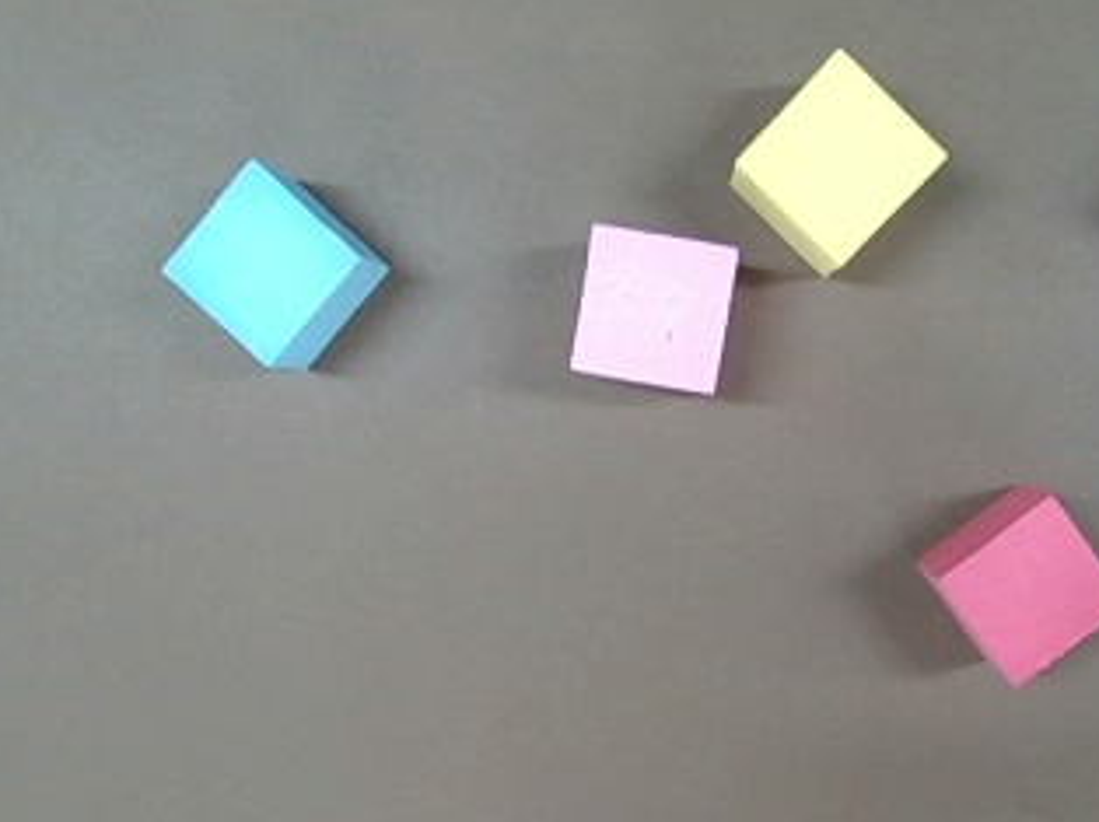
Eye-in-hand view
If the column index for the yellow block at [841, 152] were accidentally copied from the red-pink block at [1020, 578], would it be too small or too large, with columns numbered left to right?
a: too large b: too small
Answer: a
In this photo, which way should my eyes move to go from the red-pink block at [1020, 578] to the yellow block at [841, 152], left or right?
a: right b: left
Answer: b
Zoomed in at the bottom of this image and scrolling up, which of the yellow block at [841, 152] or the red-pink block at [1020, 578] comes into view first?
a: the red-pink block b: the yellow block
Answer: a
